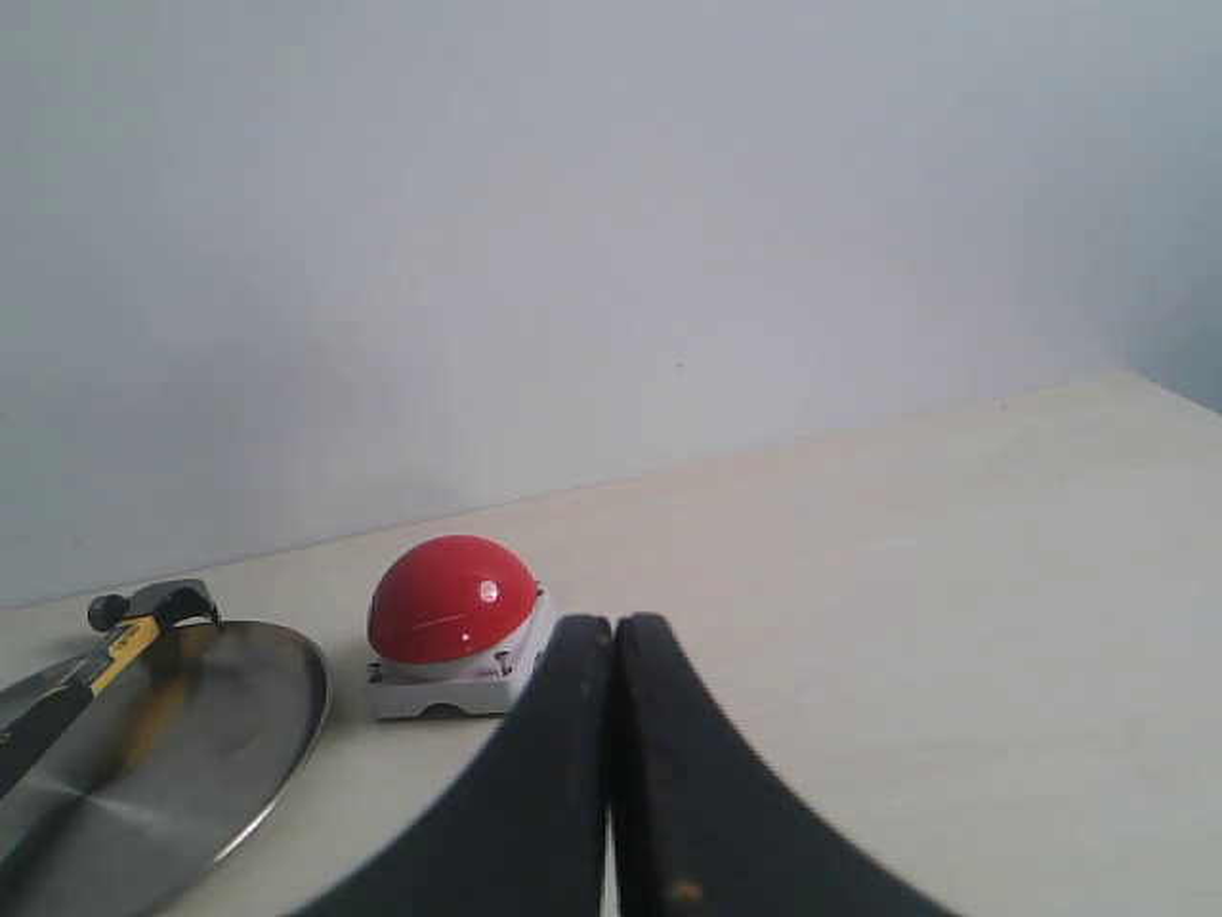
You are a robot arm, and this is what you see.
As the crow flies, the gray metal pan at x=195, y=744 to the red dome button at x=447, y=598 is 164 mm.
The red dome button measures 83 mm across.
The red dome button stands 74 mm high.
